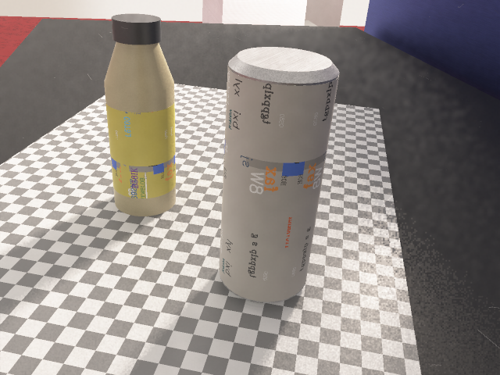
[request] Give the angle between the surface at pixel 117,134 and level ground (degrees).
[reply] 90°
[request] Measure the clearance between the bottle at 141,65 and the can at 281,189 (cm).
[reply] 7.1 centimeters
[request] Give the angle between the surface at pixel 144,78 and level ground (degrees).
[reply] 70°
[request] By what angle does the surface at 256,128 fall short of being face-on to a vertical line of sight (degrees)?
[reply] 90°
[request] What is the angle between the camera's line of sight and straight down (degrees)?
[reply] 61°
